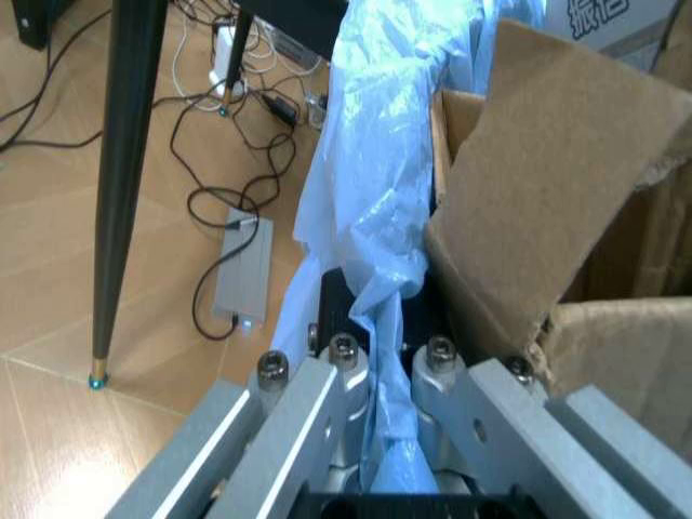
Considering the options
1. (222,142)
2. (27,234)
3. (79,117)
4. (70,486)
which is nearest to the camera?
(70,486)

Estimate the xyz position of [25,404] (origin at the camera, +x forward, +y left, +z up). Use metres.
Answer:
(0.675, 0.618, -0.210)

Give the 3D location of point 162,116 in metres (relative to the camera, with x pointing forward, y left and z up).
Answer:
(1.140, 0.589, 0.356)

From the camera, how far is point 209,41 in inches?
54.95

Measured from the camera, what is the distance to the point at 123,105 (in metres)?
0.395

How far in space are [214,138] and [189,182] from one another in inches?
7.04

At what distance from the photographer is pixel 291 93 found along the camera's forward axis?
58.14 inches

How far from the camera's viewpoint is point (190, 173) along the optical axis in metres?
1.093

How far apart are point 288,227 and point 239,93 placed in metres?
0.444

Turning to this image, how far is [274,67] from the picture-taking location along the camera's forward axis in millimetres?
1504

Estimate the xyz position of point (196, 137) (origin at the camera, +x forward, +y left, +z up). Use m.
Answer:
(1.163, 0.488, 0.309)

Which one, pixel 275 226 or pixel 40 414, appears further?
pixel 275 226

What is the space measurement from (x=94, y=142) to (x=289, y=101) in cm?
72.0

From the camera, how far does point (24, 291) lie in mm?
752

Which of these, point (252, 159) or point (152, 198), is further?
point (252, 159)

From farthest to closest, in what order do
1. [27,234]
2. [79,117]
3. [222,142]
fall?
1. [222,142]
2. [79,117]
3. [27,234]

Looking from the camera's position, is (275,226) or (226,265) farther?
(275,226)

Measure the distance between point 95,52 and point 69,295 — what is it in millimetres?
666

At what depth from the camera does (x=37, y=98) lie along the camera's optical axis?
0.949 m

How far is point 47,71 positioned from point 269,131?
26.15 inches

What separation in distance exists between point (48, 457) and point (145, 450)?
0.534 feet

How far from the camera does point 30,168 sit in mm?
865

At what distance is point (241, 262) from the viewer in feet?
3.242
